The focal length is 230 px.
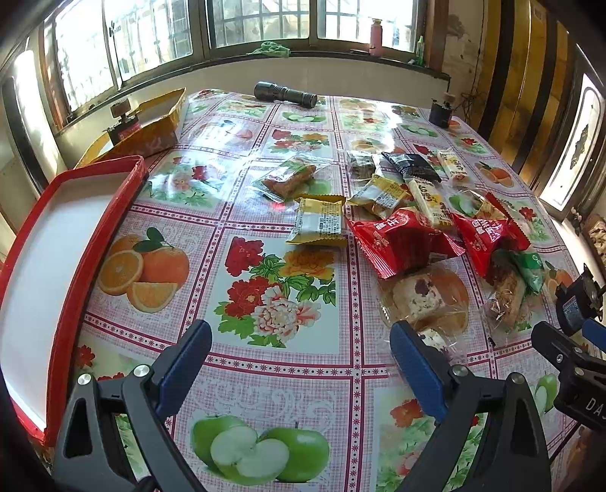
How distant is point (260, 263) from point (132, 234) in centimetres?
13.0

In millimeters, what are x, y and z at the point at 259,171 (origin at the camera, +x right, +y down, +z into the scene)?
(-45, -94, 246)

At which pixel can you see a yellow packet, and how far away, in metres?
(318,221), 0.176 metres

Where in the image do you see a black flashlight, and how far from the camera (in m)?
(286, 95), 0.378 m

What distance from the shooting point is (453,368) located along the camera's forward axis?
65 mm

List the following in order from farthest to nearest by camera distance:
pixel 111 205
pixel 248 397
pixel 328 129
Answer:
pixel 328 129 > pixel 111 205 > pixel 248 397

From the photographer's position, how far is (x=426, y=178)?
23.7 cm

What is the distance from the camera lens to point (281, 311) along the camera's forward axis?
0.147 metres

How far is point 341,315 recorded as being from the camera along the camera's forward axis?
5.71 inches

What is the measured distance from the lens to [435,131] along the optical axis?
0.358 metres

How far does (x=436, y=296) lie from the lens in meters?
0.136

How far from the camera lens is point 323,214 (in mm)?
181

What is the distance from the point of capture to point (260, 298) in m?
0.153

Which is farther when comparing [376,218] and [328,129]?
[328,129]

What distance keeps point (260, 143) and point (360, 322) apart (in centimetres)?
26.5

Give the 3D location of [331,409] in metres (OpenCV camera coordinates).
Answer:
(0.017, 0.085, 0.109)

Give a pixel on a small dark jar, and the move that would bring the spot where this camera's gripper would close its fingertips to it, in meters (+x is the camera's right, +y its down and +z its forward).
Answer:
(439,112), offset (0.288, -0.331, 0.218)

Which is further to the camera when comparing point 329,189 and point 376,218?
point 329,189

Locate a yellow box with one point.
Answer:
(152, 129)

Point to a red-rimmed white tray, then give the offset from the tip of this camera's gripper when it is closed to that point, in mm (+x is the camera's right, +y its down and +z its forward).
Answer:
(102,231), offset (-155, -54, 4)

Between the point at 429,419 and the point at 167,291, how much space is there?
7.75 inches
